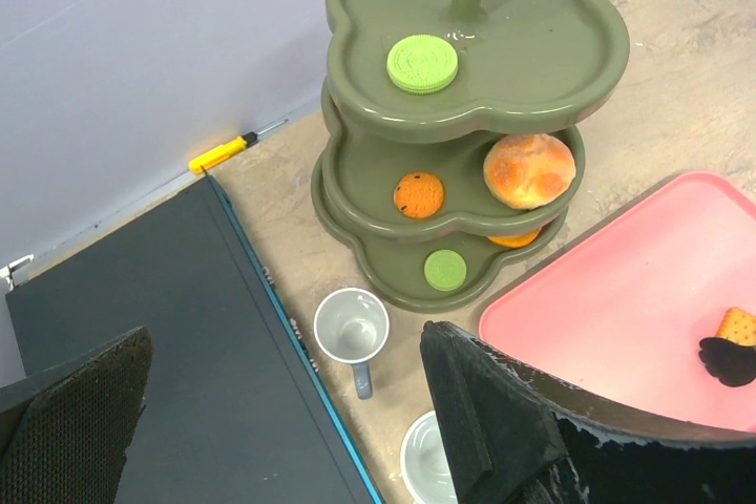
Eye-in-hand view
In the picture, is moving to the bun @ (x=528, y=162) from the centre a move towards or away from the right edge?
Towards.
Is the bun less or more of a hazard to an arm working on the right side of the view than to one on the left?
More.
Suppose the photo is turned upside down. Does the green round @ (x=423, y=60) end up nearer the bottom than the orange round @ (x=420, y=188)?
Yes.
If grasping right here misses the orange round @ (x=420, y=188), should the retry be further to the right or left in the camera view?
Right.
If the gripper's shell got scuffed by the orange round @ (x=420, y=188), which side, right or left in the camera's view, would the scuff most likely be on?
Right.
